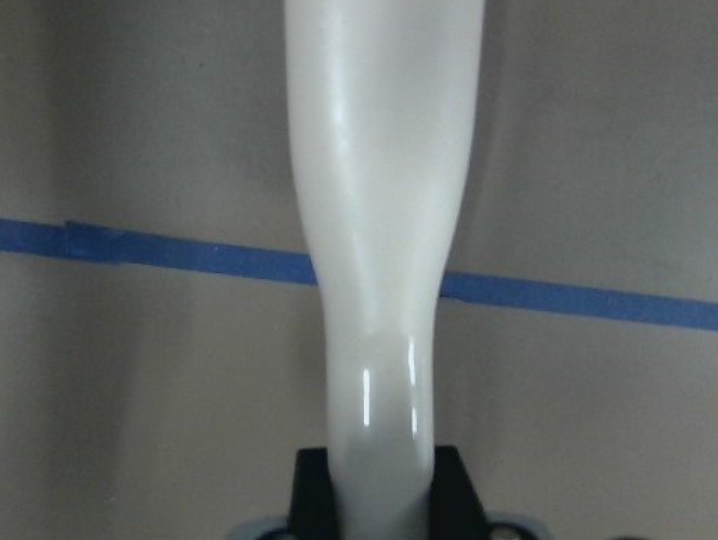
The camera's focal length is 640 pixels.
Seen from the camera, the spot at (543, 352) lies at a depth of 217 mm.
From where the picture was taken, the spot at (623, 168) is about 202 mm away.
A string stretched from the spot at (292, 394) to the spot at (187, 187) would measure 74 mm.
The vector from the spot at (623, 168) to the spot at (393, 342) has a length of 111 mm.
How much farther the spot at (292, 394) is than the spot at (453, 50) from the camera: 84 mm.
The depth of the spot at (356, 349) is 136 mm.
